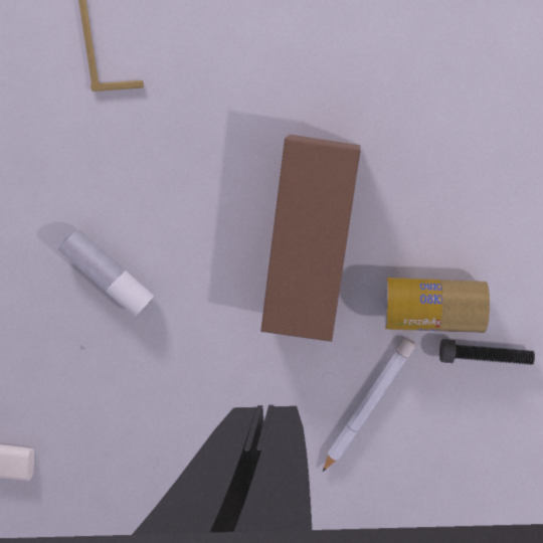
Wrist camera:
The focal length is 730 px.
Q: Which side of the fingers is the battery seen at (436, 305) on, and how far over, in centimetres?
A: Right 5.5 cm.
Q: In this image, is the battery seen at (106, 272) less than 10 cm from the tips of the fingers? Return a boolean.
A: False
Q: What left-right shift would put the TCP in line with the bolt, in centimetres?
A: Right 8.1 cm.
